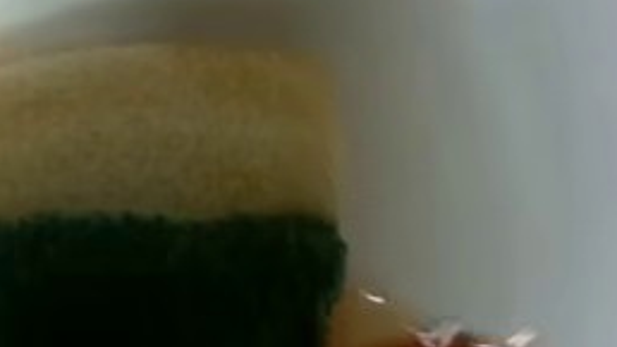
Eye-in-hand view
Let me know the depth of the white plate at (608,151).
Approx. 8.8 cm
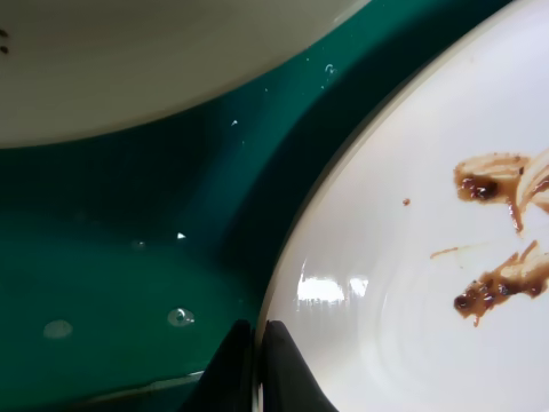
Let me know the depth of the plate at (463,285).
Approx. 11.1 cm
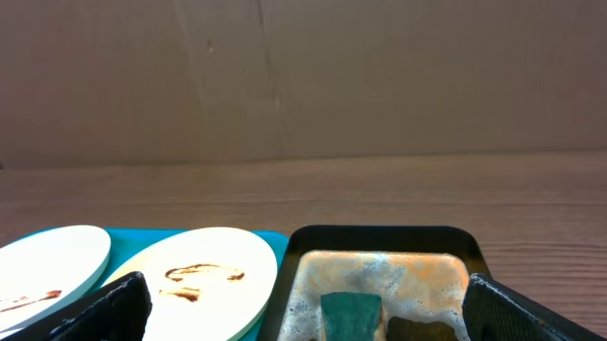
Let me know the depth of the sponge at (350,319).
Approx. 26.6 cm
